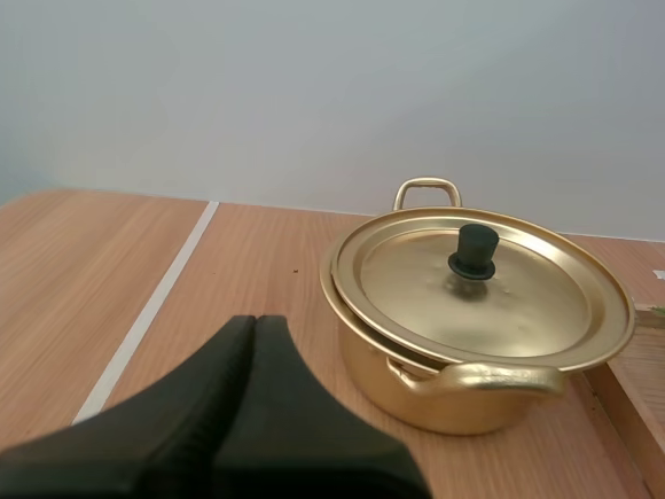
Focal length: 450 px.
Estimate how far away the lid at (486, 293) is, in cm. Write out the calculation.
Actual span ~ 16.8 cm
Edge pixels: (354, 230), (613, 355)
Span in pixels = sqrt((613 - 354)**2 + (355 - 230)**2) = 288 px
Depth = focal length * actual span / span in pixels = 450 * 16.8 / 288 = 26.2 cm
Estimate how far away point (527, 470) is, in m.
0.24
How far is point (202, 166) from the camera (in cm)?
48.8
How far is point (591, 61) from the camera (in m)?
0.39
